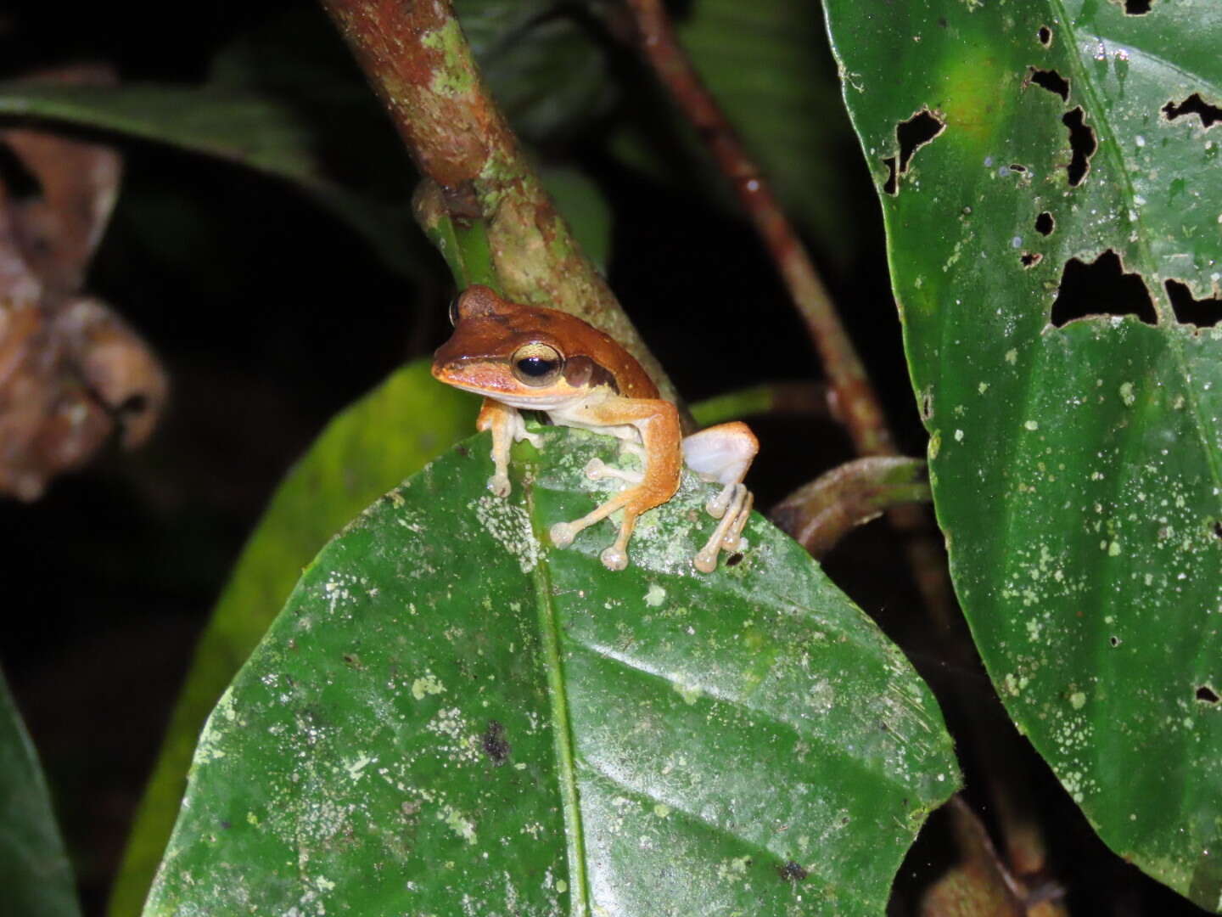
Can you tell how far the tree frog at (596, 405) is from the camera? 0.229 m
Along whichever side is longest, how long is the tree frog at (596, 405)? 0.046 m
